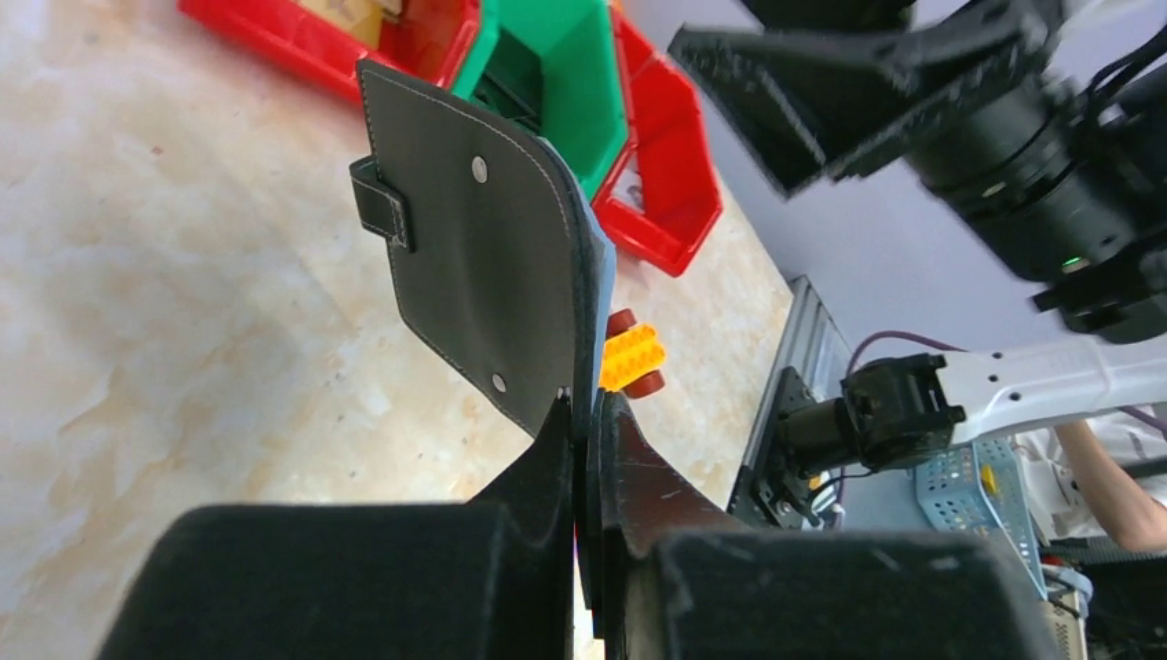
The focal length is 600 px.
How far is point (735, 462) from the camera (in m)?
0.510
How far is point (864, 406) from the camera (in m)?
0.502
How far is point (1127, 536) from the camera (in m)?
1.121
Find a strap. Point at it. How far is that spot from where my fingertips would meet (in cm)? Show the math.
Where the fingertips would meet: at (593, 407), depth ≈ 14.9 cm
Strap: at (383, 213), depth ≈ 20.3 cm
Ahead = object depth − fingertip depth = 20.3 − 14.9 = 5.4 cm
Right of the fingertips ≈ -7.2 cm
Down from the fingertips ≈ -5.9 cm
Straight-line distance = √(ahead² + right² + down²) = √(5.4² + (-7.2)² + (-5.9)²) = 10.8 cm
